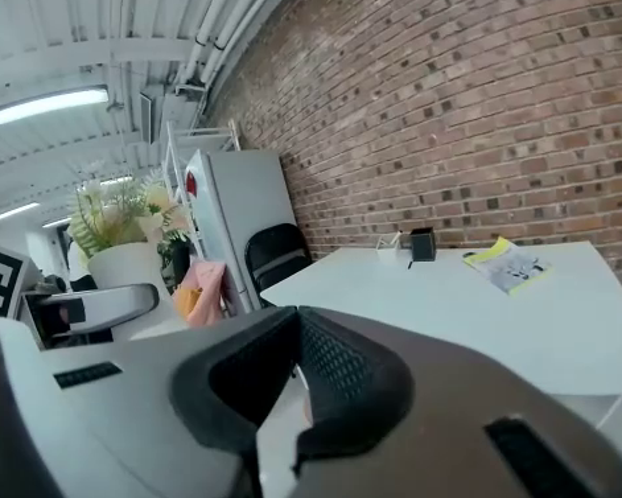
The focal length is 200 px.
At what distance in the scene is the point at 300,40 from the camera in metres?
0.808

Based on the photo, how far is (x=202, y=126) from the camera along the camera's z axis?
2210mm

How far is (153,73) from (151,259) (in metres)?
2.670

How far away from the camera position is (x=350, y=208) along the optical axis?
1.097m

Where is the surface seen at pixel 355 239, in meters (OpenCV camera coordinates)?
(0.264, -0.051, 1.161)

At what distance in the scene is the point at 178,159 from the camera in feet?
4.172

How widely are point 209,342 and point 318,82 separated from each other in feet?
4.131

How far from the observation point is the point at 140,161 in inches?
120.96

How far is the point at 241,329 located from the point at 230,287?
119.1 cm

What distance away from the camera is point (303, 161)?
121.0cm

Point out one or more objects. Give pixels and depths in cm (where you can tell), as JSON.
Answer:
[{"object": "small black box", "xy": [421, 245], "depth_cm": 74.2}, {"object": "white table", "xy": [473, 321], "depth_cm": 40.5}, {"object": "yellow booklet", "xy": [513, 264]}, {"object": "vase", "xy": [123, 264], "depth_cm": 14.6}]

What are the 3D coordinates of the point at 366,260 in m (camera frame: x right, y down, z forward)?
(0.268, 0.061, 0.962)

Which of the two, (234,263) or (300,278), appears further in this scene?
(234,263)

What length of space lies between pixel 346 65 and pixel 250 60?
1.033 metres

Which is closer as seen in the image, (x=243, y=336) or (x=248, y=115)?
(x=243, y=336)

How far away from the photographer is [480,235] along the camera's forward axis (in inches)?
26.96

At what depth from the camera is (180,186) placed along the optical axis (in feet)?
4.206

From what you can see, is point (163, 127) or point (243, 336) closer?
point (243, 336)
